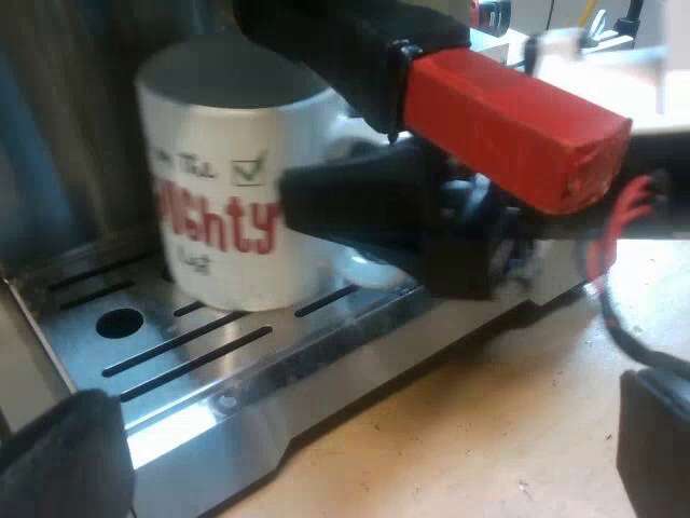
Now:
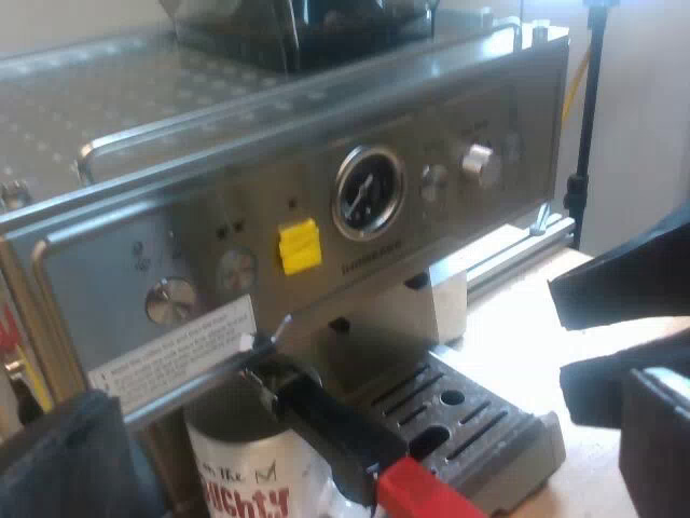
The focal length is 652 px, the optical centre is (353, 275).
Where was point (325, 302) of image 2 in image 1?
out of view
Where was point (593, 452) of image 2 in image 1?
[646, 265]
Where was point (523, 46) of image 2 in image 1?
out of view
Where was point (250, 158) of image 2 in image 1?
out of view
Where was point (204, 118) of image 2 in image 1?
out of view
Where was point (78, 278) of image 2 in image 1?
out of view
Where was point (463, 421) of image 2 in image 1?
hidden
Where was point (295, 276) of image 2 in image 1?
out of view
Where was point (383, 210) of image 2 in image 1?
out of view
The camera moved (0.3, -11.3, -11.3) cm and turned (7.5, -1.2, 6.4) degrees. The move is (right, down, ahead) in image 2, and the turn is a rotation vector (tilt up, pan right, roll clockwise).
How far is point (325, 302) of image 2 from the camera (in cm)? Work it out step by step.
Match in image 1: out of view, so can't triangulate
Estimated depth ≈ 30.2 cm
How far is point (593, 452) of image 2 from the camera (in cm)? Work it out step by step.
Match in image 1: (646, 265)
Lens distortion: small
With the camera's turn undone = (646, 265) rotated by (-7.5, 1.2, -6.4) degrees = (665, 317)
Shift in y = 317 - 452 = -135 px
Pixels from centre = 317 - 275 = 42 px
Depth = (focal length * move down - pixels from centre * move ahead) / shift = (652 * (-11.3) - 42 * (-11.3)) / (-135) = (-7367.6 - (-474.6)) / (-135) = -6893 / (-135) = 51.1 cm
